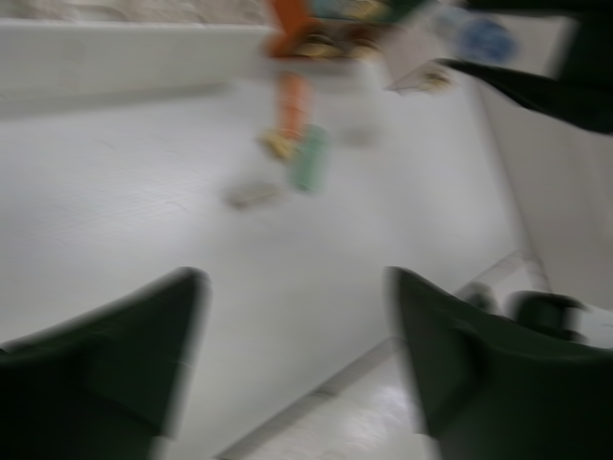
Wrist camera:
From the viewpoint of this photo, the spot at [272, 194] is 37.6 centimeters away.
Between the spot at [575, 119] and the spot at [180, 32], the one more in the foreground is the spot at [575, 119].
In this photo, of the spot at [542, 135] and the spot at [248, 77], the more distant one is the spot at [542, 135].
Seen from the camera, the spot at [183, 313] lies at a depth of 12.7 centimeters.
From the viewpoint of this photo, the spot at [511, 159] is 71.8 centimeters away.
